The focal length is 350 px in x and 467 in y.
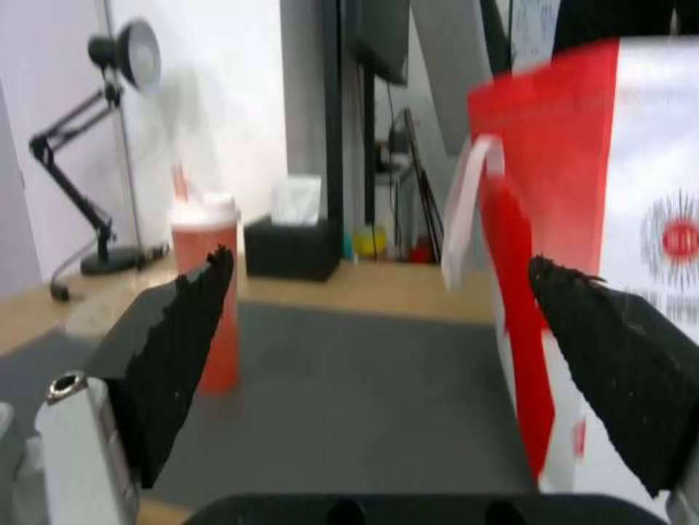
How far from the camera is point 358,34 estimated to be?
0.873 m

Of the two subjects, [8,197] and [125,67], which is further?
[8,197]

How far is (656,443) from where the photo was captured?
78 millimetres

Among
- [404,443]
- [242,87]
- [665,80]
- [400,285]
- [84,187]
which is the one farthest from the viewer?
[84,187]

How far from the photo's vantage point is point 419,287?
776 millimetres

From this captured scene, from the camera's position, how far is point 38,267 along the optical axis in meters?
1.191

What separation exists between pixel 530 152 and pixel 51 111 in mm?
1355

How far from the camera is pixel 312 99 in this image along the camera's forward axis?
1.090 meters

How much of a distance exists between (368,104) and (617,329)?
151.6 cm

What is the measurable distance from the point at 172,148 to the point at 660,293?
112.4cm

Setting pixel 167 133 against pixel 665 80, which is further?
pixel 167 133

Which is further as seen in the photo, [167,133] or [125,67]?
[167,133]

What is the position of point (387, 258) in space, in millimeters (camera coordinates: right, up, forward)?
(126, 12, 1196)

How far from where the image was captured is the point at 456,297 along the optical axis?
0.726m

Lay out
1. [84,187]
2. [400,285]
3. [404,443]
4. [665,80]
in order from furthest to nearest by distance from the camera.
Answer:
[84,187], [400,285], [404,443], [665,80]

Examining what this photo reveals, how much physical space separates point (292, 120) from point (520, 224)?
2.576 ft

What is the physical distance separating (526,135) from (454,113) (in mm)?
1716

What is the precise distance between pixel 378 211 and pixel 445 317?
1.423 meters

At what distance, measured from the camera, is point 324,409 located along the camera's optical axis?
0.442 meters

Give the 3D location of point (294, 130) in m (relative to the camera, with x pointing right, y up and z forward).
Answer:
(-0.157, 0.278, 0.991)

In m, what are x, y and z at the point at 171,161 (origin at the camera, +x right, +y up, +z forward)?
(-0.535, 0.227, 1.049)

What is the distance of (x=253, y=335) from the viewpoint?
1.989 ft

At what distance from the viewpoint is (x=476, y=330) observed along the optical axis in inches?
23.62
